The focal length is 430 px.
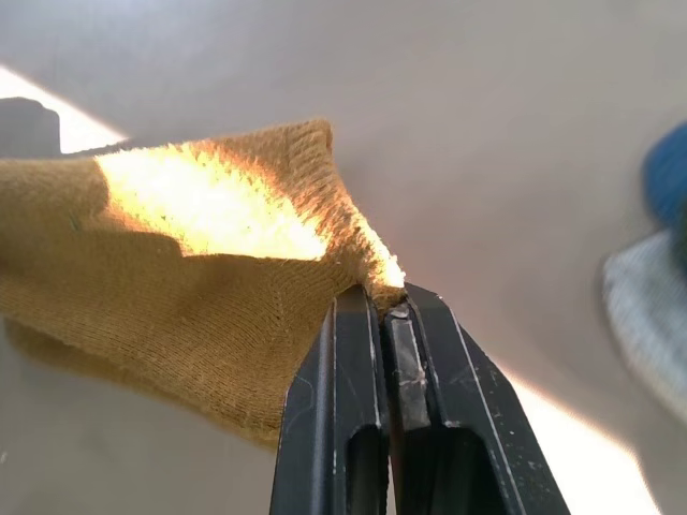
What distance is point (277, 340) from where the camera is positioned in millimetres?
109

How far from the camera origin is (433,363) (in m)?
0.065

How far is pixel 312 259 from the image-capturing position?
10.1cm

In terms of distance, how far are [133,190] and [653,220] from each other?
0.591 ft

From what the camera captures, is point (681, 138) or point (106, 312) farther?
point (681, 138)

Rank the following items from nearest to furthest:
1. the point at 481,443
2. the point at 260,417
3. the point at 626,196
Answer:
the point at 481,443 < the point at 260,417 < the point at 626,196

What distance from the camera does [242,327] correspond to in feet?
0.370

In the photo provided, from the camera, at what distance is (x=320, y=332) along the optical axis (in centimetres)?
7.3

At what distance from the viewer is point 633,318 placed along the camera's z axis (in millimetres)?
144

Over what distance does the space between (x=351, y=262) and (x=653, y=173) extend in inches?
5.71

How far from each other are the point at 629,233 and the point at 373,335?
5.34 inches

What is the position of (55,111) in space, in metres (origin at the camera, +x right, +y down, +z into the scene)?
(-0.158, -0.082, 0.234)

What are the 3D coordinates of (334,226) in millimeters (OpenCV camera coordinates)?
(-1, -7, 94)

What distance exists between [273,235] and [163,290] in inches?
1.49

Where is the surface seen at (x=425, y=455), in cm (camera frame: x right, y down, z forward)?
(1.3, 2.9, 6.1)

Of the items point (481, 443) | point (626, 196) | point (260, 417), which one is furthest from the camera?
point (626, 196)

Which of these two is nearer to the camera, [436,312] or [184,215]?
[436,312]

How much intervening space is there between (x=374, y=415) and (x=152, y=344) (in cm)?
7.8

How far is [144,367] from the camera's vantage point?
11.2 cm

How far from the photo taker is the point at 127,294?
0.121 meters

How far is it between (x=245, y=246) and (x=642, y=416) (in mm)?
133

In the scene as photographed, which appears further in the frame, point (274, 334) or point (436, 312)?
point (274, 334)

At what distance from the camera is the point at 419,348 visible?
0.069 m
